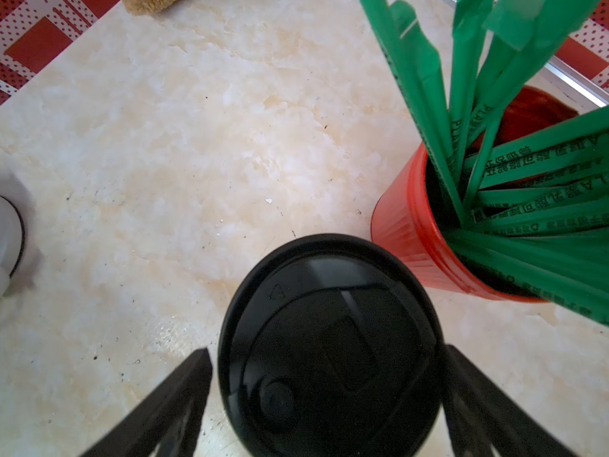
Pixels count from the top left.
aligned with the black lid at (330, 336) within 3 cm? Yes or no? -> Yes.
